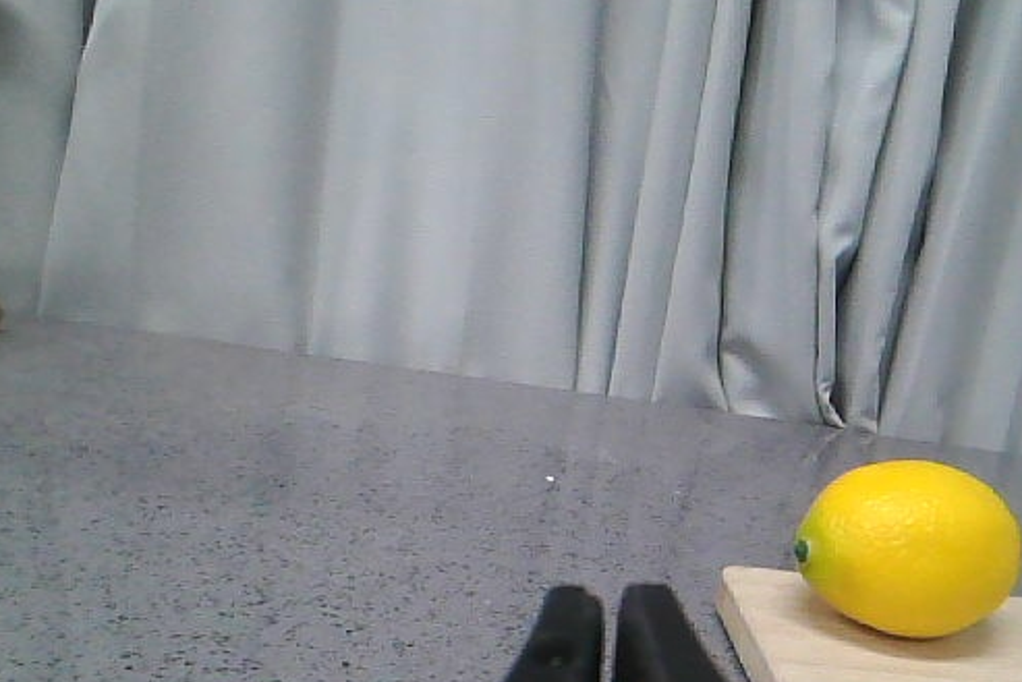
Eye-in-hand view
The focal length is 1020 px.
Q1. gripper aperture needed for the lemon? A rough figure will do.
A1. Probably around 8 cm.

